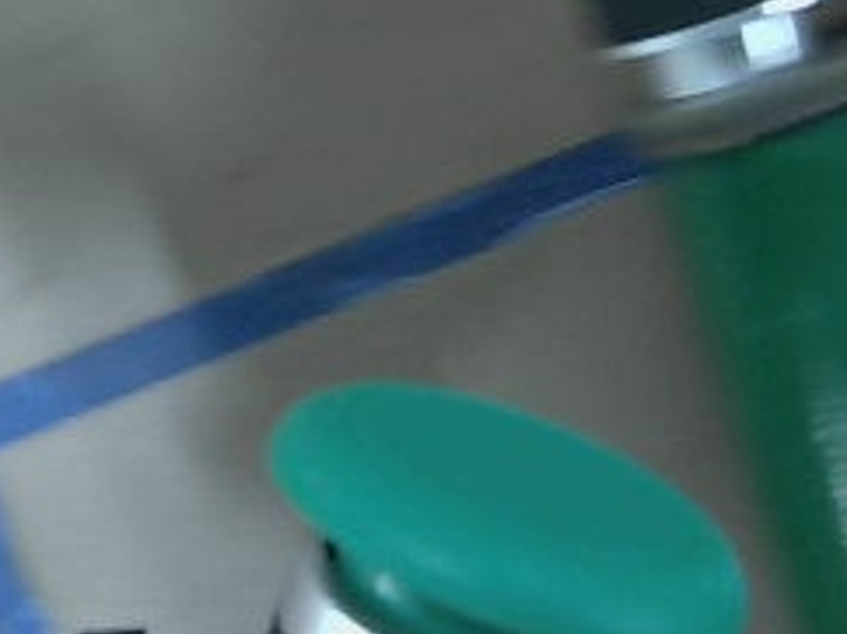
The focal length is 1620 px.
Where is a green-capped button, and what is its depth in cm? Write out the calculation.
Position in the image: (523, 555)
Endpoints: (275, 467), (740, 622)
Apparent size = √((740 − 275)² + (622 − 467)²) = 490 px
Real size ≈ 4.2 cm
Depth = focal length × real size ÷ apparent size = 1620 × 4.2 ÷ 490 = 13.9 cm
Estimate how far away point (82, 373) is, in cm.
25.4
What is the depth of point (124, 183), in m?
0.251
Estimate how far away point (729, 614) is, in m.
0.138
